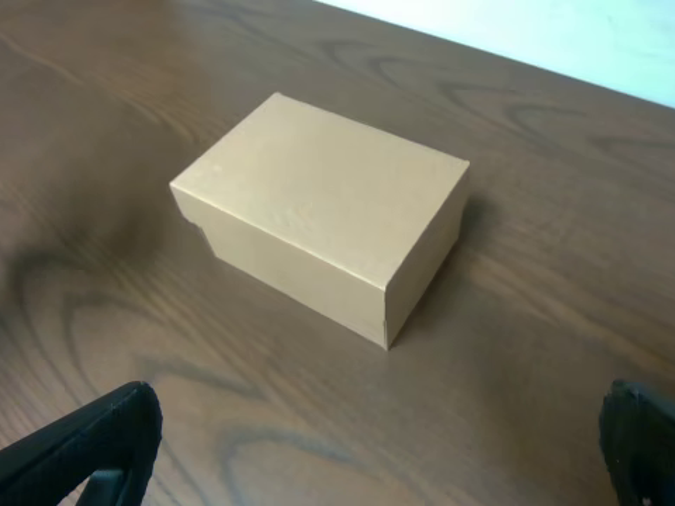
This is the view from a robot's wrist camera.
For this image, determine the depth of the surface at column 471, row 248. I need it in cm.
41.8
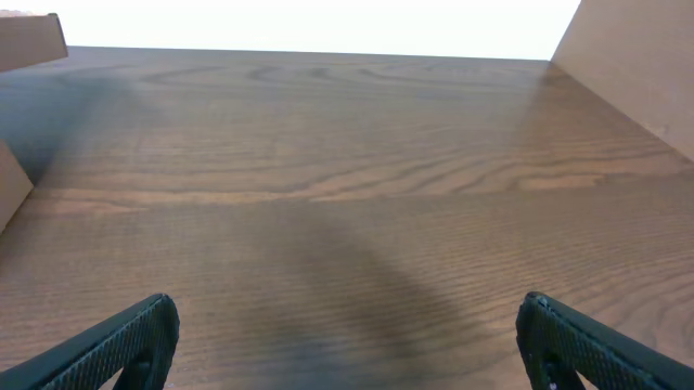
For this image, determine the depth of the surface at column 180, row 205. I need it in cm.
30.5
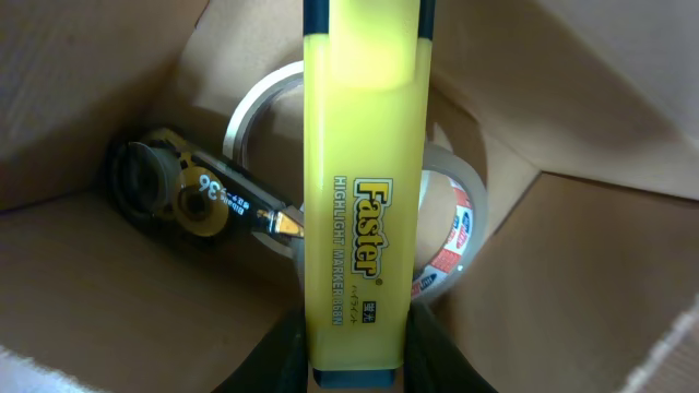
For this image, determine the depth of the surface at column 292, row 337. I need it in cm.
7.3
